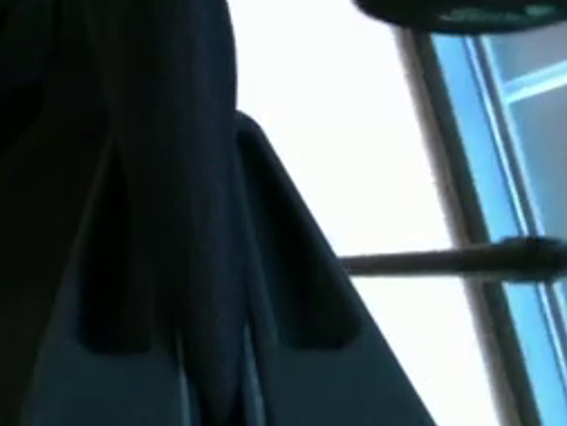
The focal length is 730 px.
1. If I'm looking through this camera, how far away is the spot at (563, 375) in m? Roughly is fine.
1.4 metres
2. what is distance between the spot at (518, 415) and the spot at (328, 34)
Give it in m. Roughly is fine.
0.7 metres
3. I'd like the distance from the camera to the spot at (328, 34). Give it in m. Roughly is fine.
1.3 metres
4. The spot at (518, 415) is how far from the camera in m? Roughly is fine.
1.4 metres
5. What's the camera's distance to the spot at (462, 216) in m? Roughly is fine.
1.4 metres
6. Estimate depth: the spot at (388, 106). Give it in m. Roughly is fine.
1.3 metres
